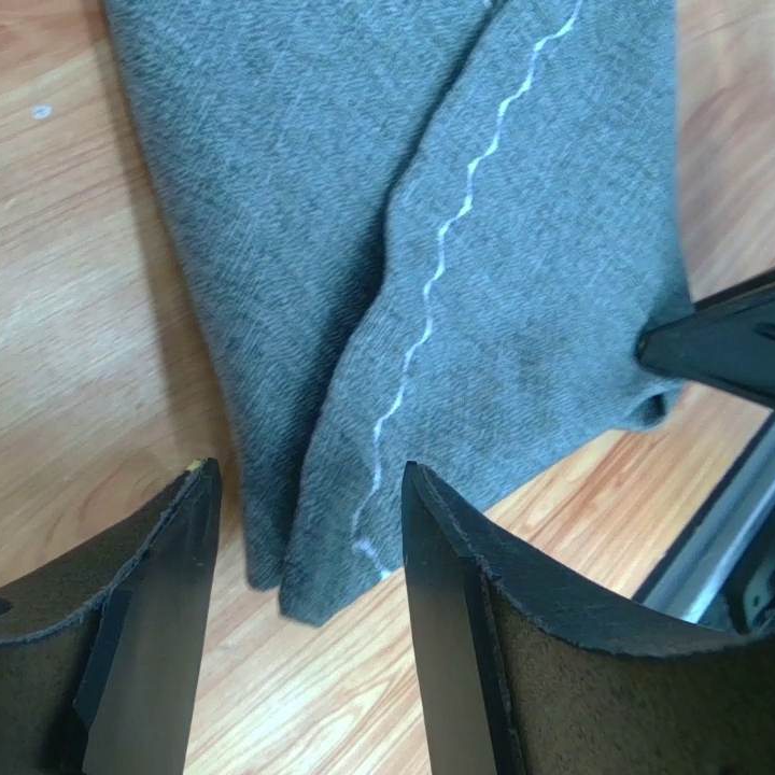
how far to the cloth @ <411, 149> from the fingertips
roughly 3.8 in

